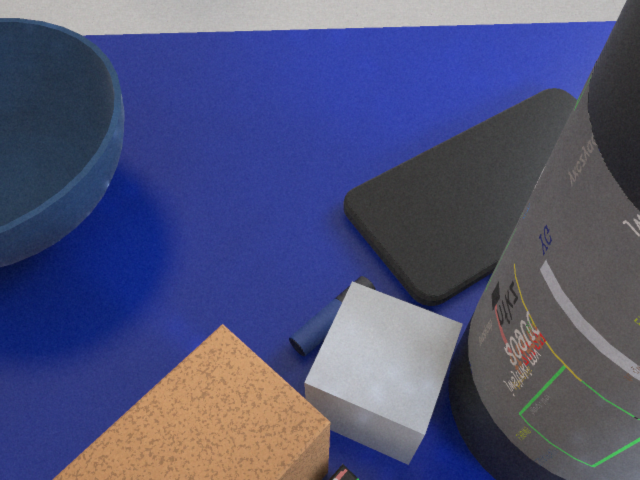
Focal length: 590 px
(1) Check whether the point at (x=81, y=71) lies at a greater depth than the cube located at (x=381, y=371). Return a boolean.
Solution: True
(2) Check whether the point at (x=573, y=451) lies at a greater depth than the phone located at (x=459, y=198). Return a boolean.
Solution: False
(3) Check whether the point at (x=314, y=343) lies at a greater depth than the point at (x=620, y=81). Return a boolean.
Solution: True
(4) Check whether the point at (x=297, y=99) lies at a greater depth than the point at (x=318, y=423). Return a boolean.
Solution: True
